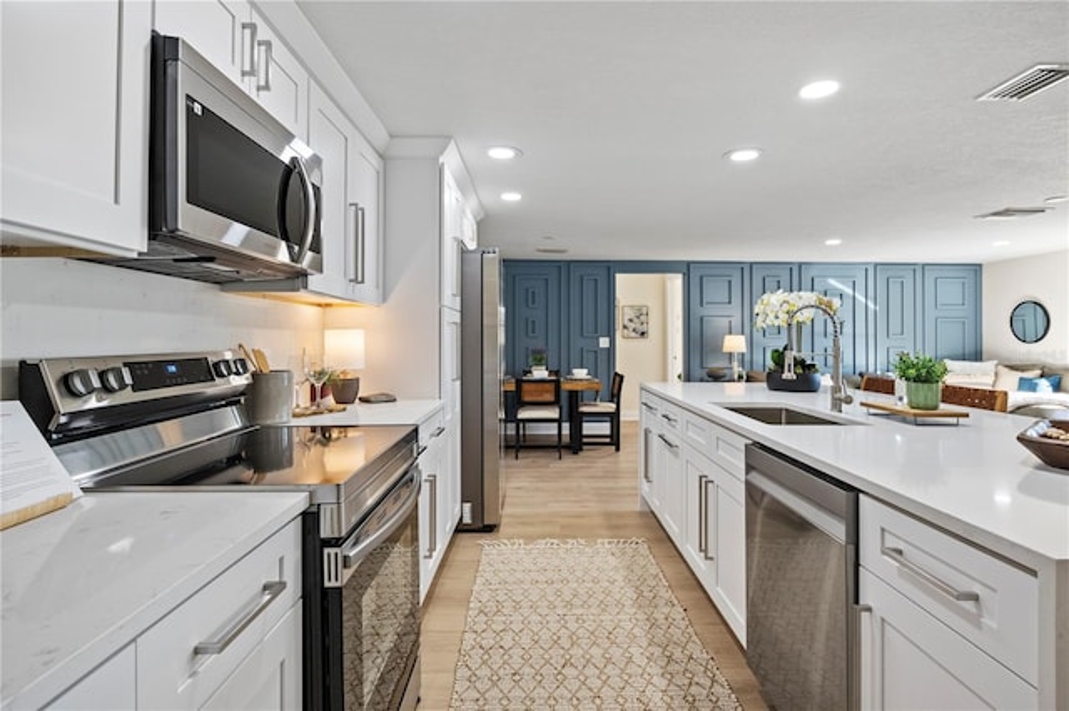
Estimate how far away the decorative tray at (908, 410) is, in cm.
200.0
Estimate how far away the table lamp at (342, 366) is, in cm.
290.0
